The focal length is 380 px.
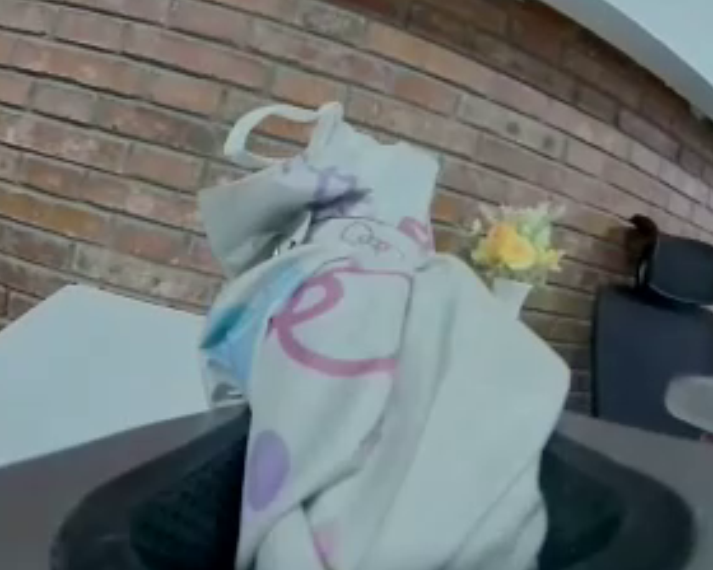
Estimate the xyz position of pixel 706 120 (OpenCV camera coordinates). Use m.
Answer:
(0.913, -0.390, 0.719)

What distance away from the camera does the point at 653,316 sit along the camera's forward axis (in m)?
0.678

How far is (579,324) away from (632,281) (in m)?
0.182

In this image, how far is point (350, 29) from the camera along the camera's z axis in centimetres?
52.0

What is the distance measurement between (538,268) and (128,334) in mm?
589

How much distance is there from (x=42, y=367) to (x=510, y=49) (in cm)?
84.1

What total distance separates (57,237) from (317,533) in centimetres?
67.3

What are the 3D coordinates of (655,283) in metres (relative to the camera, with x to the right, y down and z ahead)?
(0.574, 0.017, 0.632)

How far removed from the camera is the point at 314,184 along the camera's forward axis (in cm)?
10.6

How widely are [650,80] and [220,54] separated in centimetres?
89.4

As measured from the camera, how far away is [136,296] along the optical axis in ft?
1.936

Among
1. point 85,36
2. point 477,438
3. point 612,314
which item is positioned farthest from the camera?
point 612,314

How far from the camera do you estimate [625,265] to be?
77.9cm

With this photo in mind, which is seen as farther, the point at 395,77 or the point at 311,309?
the point at 395,77

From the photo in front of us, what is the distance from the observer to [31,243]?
0.529m

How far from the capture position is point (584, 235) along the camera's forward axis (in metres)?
0.727

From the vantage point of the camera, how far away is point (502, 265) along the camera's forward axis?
1.616 feet

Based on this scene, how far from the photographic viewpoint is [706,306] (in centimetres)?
73.9

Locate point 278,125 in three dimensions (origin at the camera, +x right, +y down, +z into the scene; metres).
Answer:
(-0.122, -0.242, 0.551)

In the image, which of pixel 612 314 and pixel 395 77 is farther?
pixel 612 314

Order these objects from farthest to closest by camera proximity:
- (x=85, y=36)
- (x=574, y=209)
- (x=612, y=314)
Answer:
(x=574, y=209), (x=612, y=314), (x=85, y=36)

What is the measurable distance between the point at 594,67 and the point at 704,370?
0.740 m

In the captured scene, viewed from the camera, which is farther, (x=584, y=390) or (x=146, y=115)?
(x=584, y=390)
